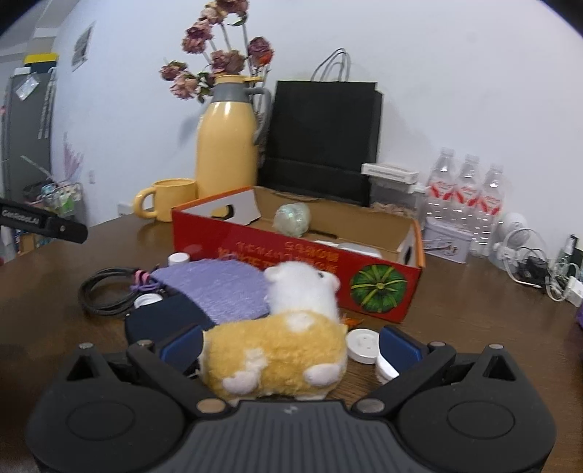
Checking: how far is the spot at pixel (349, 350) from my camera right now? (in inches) 9 inches
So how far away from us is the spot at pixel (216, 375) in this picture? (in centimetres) 15 centimetres
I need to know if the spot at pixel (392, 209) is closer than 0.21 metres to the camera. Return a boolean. false
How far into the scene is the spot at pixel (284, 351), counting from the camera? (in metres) 0.16 metres
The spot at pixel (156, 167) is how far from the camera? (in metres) 0.97 metres
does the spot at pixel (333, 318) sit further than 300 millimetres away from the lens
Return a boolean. false
